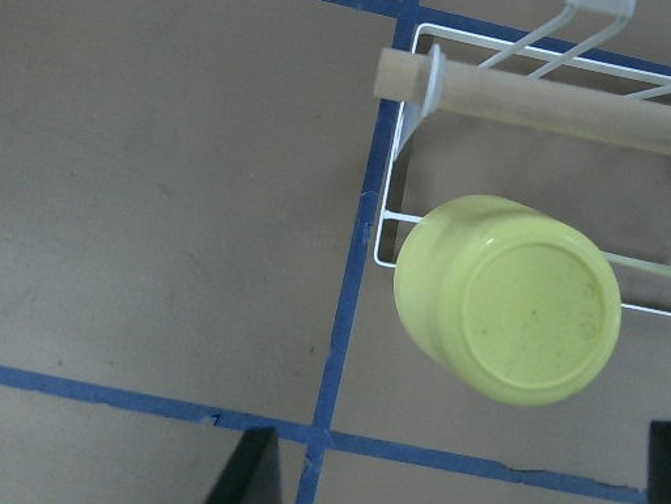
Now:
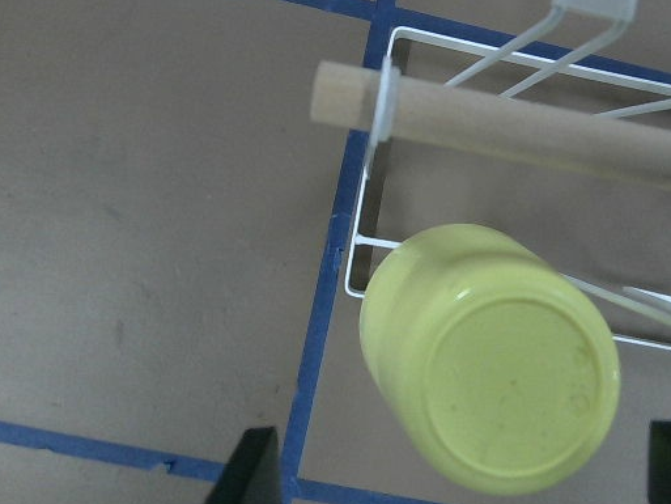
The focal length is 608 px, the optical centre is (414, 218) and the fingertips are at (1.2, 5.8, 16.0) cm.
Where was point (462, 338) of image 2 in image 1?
[492, 276]
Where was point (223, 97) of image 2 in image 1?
[264, 86]
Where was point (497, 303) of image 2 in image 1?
[521, 246]
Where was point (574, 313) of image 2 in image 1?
[584, 255]
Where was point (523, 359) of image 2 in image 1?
[542, 292]
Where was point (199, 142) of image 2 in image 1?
[243, 127]
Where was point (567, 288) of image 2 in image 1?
[578, 236]
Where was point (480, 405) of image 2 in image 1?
[507, 330]
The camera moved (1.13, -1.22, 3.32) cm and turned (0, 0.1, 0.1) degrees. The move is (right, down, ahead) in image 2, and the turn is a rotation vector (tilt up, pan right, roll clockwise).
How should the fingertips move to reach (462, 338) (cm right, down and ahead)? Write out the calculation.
Same point in image 1: (492, 276)
Lens distortion: small
Without the rotation = (492, 276) rotated by (0, -0.1, -0.1) degrees = (491, 276)
Disparity in y = 276 - 338 = -62 px
Pixels from centre = 276 - 218 = 58 px
Depth = (focal length × move down - pixels from centre × move ahead) / disparity = (608 × (-1.22) - 58 × 3.32) / (-62) = (-741.76 - 192.56) / (-62) = -934.32 / (-62) = 15.1 cm
Right of the camera = (x - centre x) × depth / focal length = (462 - 414) × 15.1 / 608 = 1.2 cm
Down from the camera = (y - centre y) × depth / focal length = (338 - 218) × 15.1 / 608 = 3.0 cm
From the fingertips = (right, down, depth) - fingertips = (1.2, 3.0, 15.1) - (1.2, 5.8, 16.0) = (0.0, -2.8, -0.9) cm
Between the fingers? no
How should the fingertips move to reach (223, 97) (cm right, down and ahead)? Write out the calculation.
Same point in image 1: (264, 86)
Lens distortion: small
Without the rotation = (264, 86) rotated by (0, -0.1, -0.1) degrees = (263, 86)
Disparity in x = 263 - 223 = 40 px
Pixels from centre = 263 - 414 = -151 px
Depth = (focal length × move right - pixels from centre × move ahead) / disparity = (608 × 1.13 - (-151) × 3.32) / 40 = (687.04 - (-501.32)) / 40 = 1188.36 / 40 = 29.7 cm
Right of the camera = (x - centre x) × depth / focal length = (223 - 414) × 29.7 / 608 = -9.3 cm
Down from the camera = (y - centre y) × depth / focal length = (97 - 218) × 29.7 / 608 = -5.9 cm
From the fingertips = (right, down, depth) - fingertips = (-9.3, -5.9, 29.7) - (1.2, 5.8, 16.0) = (-10.5, -11.7, 13.7) cm
Between the fingers? no
